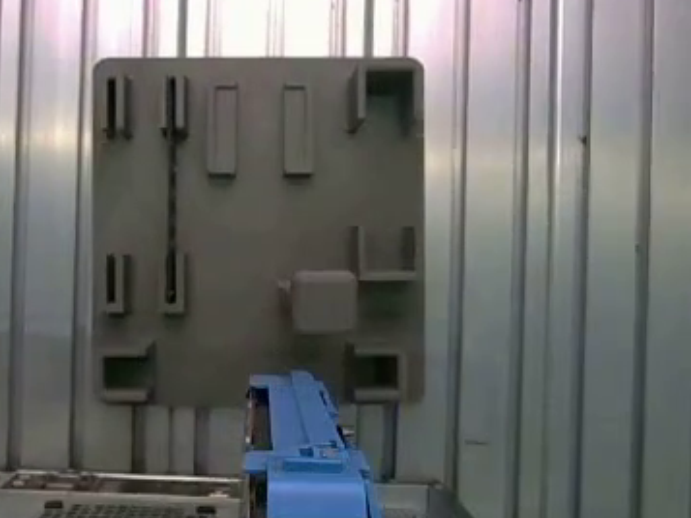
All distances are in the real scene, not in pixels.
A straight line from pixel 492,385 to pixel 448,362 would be 3.2 centimeters long.
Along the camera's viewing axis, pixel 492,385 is 50.3 centimeters out.
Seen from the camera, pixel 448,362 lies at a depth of 50.0 centimeters.
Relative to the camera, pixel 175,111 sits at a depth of 45.5 centimeters.
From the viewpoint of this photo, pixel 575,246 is 51.6 centimeters away.
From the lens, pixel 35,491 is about 42.0 centimeters away.
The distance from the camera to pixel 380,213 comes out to 48.6 centimeters.
